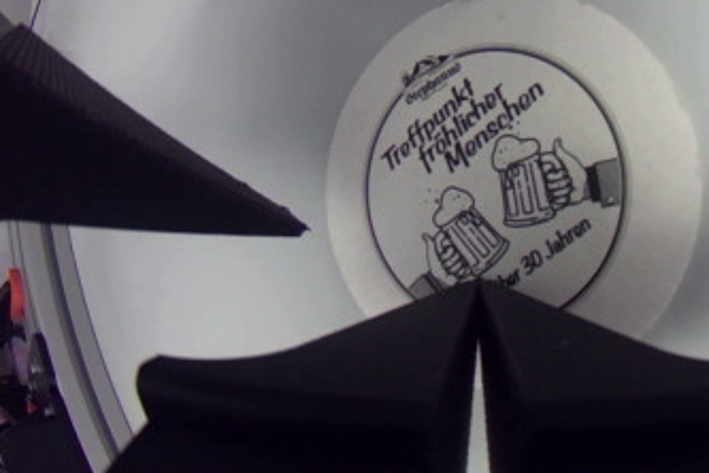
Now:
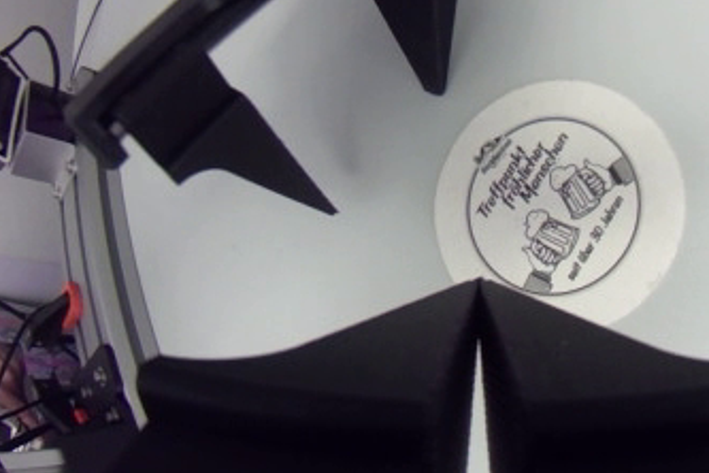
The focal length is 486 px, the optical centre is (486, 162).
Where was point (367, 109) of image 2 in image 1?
[251, 22]
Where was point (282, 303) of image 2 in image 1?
[180, 277]
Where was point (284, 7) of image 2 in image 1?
out of view
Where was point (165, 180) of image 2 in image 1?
hidden
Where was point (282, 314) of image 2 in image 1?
[181, 290]
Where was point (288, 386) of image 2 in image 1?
on the gripper
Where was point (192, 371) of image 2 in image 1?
on the gripper
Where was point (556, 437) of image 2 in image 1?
on the gripper
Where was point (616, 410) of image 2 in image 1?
on the gripper
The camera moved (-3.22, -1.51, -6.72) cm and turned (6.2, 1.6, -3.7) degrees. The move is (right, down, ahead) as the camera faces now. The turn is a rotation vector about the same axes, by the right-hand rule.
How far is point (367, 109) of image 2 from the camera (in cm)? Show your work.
Same point in image 1: (251, 22)
Lens distortion: too large to triangulate
Depth ≈ 23.4 cm
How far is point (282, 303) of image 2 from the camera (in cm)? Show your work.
Same point in image 1: (180, 277)
Lens distortion: too large to triangulate
Depth ≈ 23.2 cm
